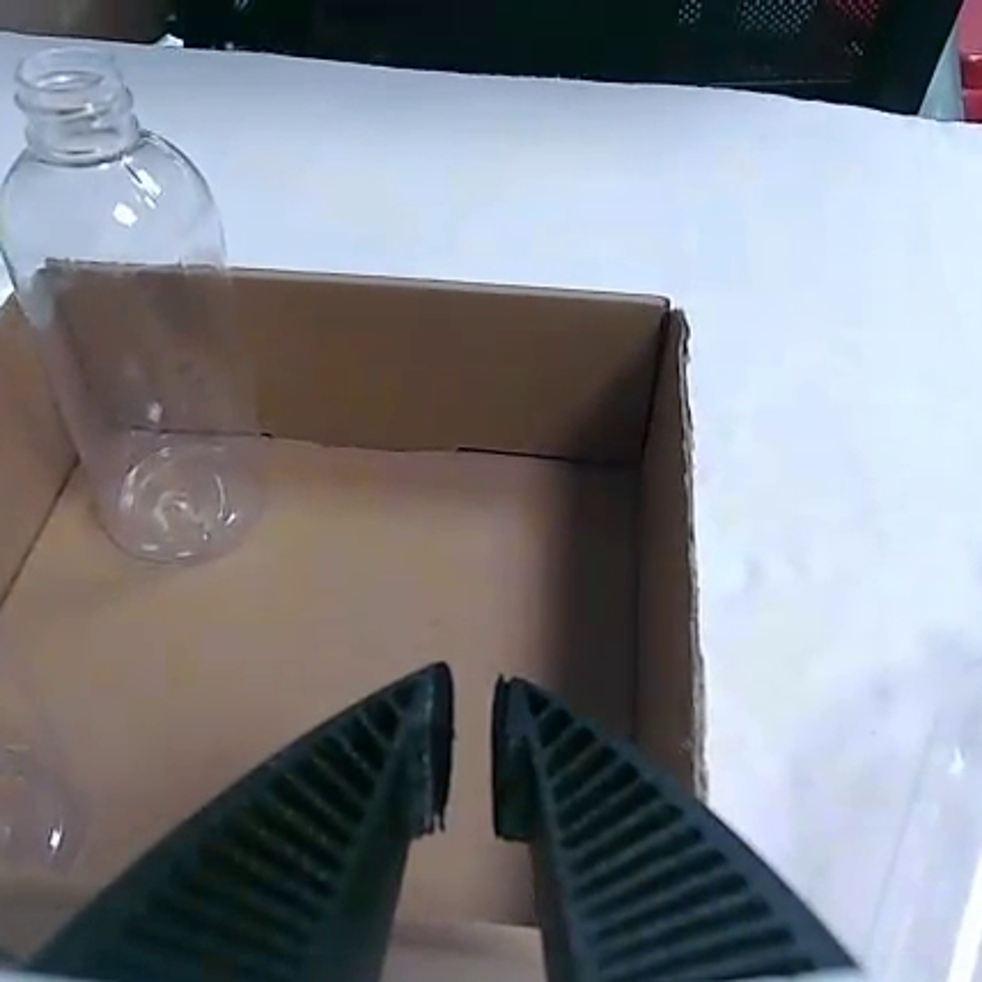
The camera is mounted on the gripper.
Find the true width of the bottle at <106, 212>. [cm] A rough figure will do. Leave out the unit. Answer: 4
checking depth order, the box at <478, 446> or the bottle at <106, 212> nearer the camera? Answer: bottle
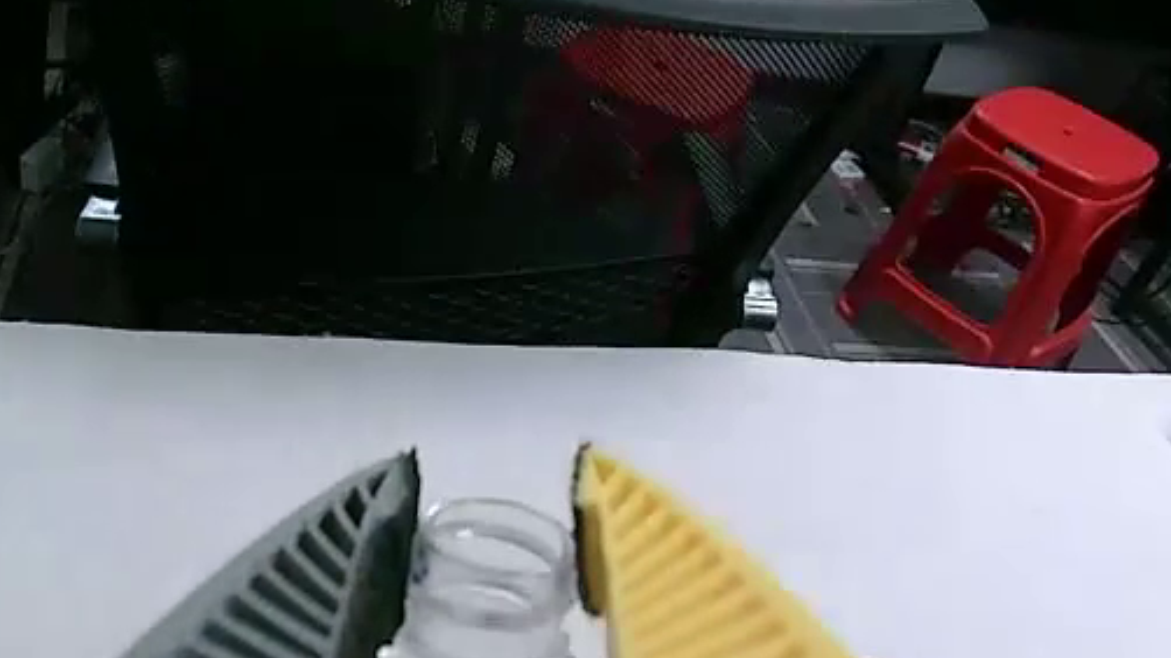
Find the true width of the red stool at <1078, 171>. [cm] A rough figure will do. Leave out the unit. Answer: 39
